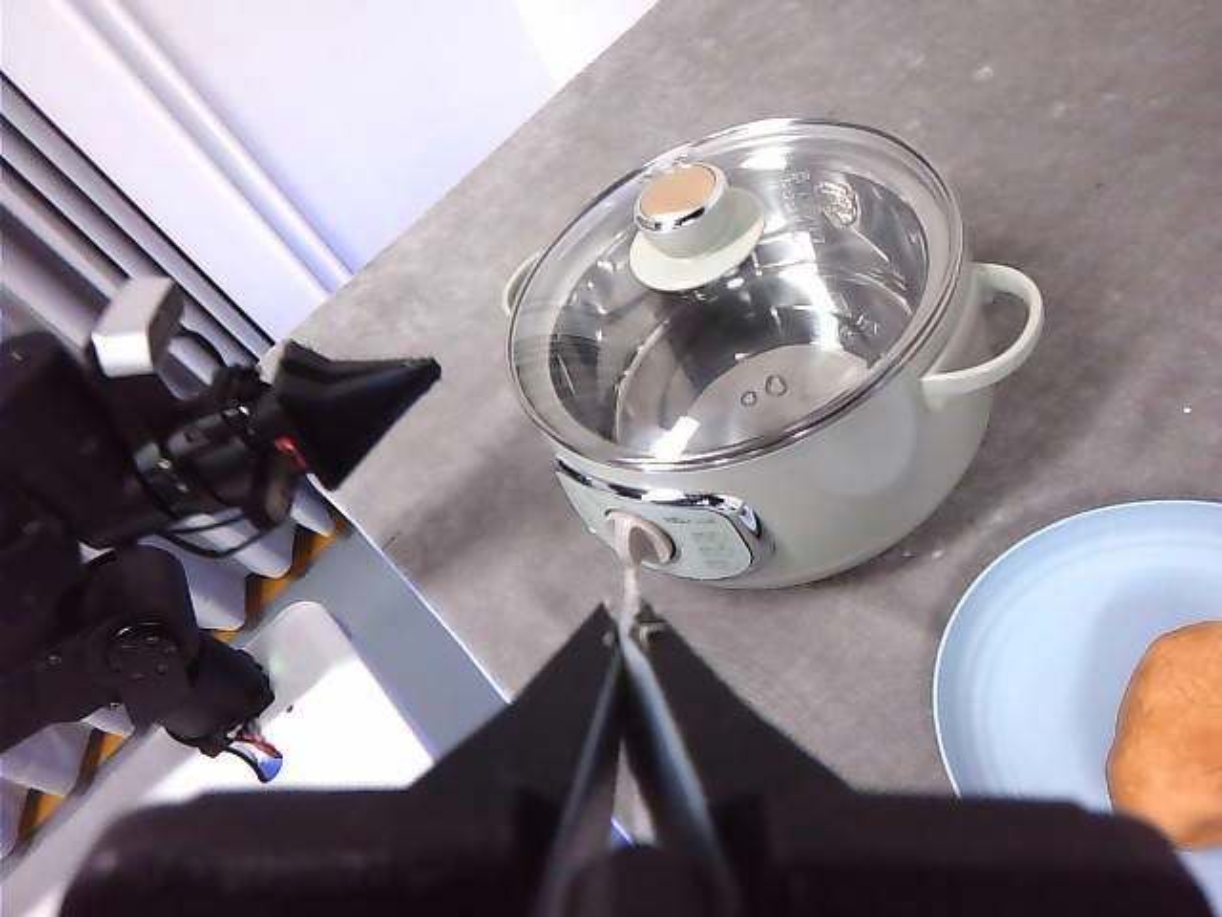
(1) Determine whether the steamer seen at (841, 449) is wider than 15 centimetres.
Solution: Yes.
(2) Work out how far the steamer seen at (841, 449) is from the camera's viewpoint. Reply in plain English.
Solution: From the lens, the steamer seen at (841, 449) is about 38 centimetres away.
(3) How far does the camera sit from the plate seen at (1032, 650)? Reply in plain English.
Solution: The estimated depth of the plate seen at (1032, 650) from the camera is 41 centimetres.
(4) How far is the potato seen at (1175, 736) from where the picture was taken? Reply in plain English.
Solution: Measured from the camera, the potato seen at (1175, 736) is 32 centimetres away.
